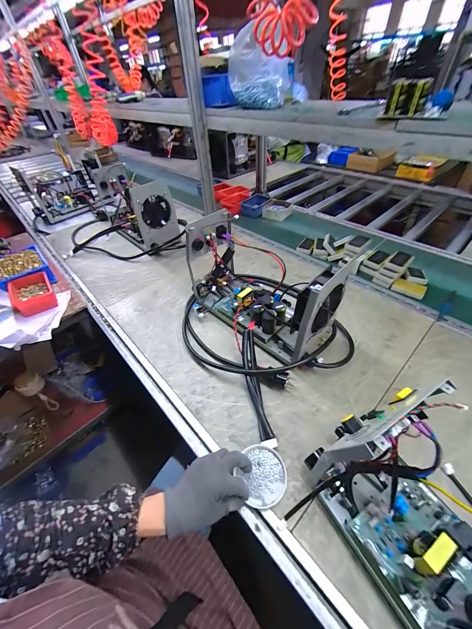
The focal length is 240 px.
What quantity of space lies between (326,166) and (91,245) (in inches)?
54.53

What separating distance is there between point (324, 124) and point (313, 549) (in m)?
0.86

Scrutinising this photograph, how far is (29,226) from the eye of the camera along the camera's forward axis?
118.5 centimetres

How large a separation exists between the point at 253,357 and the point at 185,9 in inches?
38.56

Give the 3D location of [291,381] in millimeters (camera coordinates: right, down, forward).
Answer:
(121, 145, 526)

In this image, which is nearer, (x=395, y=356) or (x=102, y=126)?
(x=395, y=356)

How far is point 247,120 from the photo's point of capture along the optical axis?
77.9cm

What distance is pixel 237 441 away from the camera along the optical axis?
1.500ft

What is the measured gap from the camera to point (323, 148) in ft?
5.16

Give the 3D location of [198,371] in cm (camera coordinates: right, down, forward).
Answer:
(-8.9, 13.3, 56.6)

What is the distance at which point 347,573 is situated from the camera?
0.33 m

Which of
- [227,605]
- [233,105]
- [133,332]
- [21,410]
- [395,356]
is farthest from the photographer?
[21,410]

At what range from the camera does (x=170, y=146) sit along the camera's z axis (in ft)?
5.97

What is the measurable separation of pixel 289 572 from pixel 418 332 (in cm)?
55.8

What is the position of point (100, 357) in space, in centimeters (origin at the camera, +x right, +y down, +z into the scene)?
(-60.5, 19.1, 108.3)

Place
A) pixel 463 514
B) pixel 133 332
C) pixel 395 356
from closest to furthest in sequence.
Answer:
pixel 463 514 → pixel 395 356 → pixel 133 332

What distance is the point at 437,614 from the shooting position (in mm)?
283

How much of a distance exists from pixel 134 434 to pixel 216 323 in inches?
25.28

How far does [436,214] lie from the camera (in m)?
1.06

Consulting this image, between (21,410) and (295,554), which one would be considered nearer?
(295,554)

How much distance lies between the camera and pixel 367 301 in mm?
681

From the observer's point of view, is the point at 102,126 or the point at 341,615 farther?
the point at 102,126

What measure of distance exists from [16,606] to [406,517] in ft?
1.41
